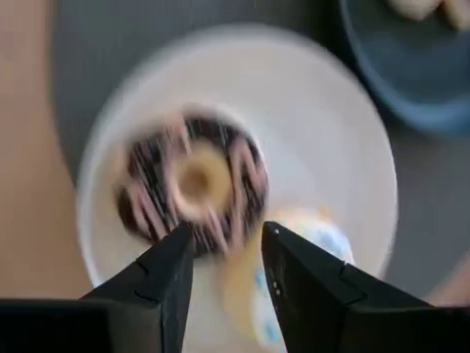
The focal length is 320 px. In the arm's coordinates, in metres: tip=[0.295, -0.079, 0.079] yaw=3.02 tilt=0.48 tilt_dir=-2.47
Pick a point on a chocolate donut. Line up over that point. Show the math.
Chocolate donut: pixel (191, 186)
Spot straight below the gripper: (160, 211)
Gap right in the image ≈ 0.007 m
Gap up in the image ≈ 0.015 m
Image right, in the arm's axes = (cos(yaw), sin(yaw)) = (cos(3.02), sin(3.02)) = (-0.993, 0.121)
Image up, in the arm's axes = (-sin(yaw), cos(yaw)) = (-0.121, -0.993)
Move = gap right × image right + gap up × image up = 0.007 × (-0.993, 0.121) + 0.015 × (-0.121, -0.993) = (-0.009, -0.014) m
Goal = tip + move = (0.295, -0.079) + (-0.009, -0.014) = (0.286, -0.093) m
Length of the move = √((-0.009)² + (-0.014)²) = 0.017 m
Lined up to begin with (within 0.02 m)? 0.017 < 0.02, so yes
